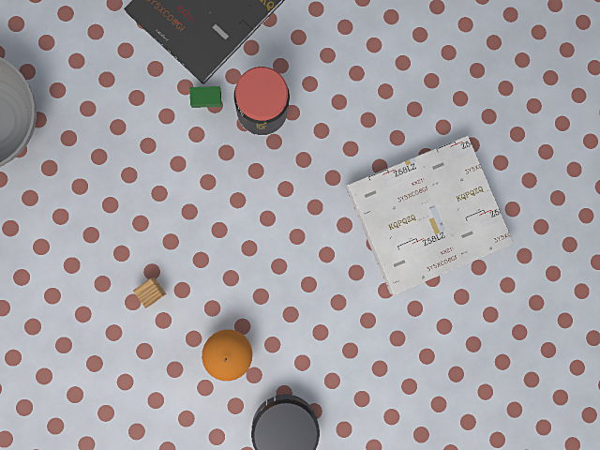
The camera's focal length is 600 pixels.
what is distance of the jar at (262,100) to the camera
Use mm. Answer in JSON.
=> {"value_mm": 700}
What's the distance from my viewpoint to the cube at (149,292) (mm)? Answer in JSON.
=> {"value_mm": 752}
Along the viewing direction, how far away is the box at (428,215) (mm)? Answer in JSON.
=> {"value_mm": 779}
